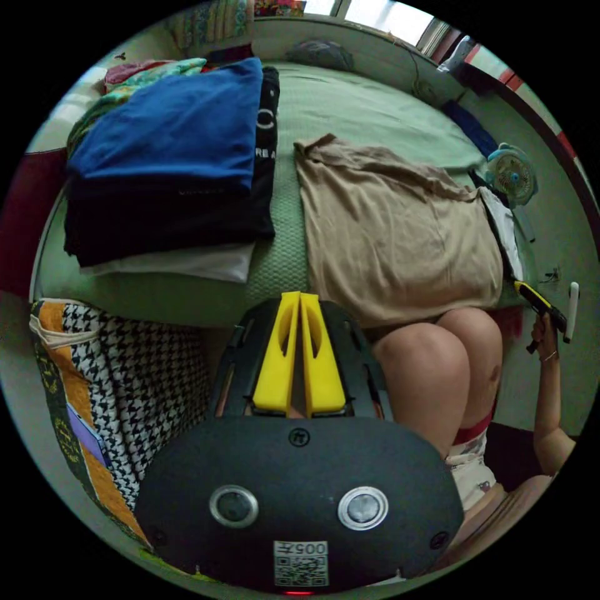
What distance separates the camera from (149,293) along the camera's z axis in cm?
19.8

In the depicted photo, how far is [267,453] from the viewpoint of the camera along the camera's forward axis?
0.042 m

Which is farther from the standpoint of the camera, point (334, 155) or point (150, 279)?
point (334, 155)

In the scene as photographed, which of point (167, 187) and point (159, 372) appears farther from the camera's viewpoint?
point (159, 372)

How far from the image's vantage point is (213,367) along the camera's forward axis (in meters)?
0.603

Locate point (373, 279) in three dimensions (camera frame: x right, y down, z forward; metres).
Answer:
(0.105, -0.036, 0.252)

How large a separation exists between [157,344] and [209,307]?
0.243m

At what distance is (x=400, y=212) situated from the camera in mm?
257

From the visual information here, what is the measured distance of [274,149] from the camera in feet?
0.626

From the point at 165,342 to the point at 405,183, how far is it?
0.645 meters

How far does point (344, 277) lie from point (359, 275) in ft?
0.075

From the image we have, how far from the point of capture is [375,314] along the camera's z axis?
26.3cm

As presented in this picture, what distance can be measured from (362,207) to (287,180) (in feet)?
0.414

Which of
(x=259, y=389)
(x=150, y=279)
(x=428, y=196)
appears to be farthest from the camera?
(x=428, y=196)

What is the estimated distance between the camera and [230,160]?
15.3cm

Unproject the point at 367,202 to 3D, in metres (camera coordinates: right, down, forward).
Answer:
(0.105, -0.165, 0.248)

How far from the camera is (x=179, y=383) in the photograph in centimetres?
38.1

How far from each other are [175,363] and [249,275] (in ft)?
1.215

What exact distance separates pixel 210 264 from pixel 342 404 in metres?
0.206

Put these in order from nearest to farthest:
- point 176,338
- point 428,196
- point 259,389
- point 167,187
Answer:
point 259,389 < point 167,187 < point 428,196 < point 176,338

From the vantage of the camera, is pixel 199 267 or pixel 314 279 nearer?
pixel 199 267

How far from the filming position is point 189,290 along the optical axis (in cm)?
21.3

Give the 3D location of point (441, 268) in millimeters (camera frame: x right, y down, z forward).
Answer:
(256, -65, 264)
